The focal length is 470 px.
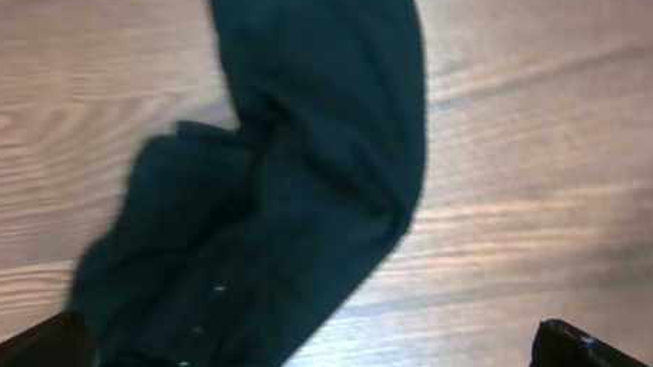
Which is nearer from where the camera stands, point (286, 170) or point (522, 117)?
point (286, 170)

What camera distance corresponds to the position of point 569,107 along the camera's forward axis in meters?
0.40

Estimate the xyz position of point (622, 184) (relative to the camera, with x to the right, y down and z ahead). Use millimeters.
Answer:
(260, 1, 412)

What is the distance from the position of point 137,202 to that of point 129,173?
2.5cm

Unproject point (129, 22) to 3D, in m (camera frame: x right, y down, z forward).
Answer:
(-0.158, -0.129, 0.363)

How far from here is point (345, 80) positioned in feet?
1.17

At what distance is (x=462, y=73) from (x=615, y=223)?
192mm

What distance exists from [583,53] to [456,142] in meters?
0.14

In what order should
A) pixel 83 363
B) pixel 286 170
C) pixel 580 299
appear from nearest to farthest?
pixel 83 363
pixel 286 170
pixel 580 299

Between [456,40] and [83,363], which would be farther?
[456,40]

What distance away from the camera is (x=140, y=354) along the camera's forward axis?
361 millimetres

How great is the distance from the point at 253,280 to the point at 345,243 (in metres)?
0.08

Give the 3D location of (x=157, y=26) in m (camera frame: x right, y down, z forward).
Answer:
(-0.135, -0.126, 0.365)

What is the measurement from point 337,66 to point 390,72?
0.04 meters

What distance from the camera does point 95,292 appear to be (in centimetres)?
35.8

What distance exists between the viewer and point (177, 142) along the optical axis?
36.3cm

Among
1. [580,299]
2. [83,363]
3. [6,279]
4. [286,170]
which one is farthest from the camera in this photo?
[580,299]

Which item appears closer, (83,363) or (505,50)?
(83,363)

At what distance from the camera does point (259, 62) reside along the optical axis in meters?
0.35

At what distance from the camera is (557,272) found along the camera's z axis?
412mm

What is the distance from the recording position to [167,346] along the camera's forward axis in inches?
14.24

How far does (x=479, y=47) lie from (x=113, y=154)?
0.32 metres

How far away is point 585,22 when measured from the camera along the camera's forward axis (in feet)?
1.31
